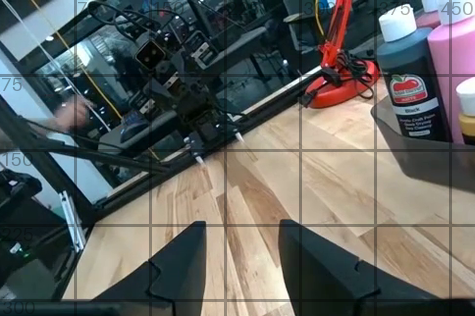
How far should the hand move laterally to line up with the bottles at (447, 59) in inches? Right: 7.1 inches.
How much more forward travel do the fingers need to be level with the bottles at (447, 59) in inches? 7.3 inches.
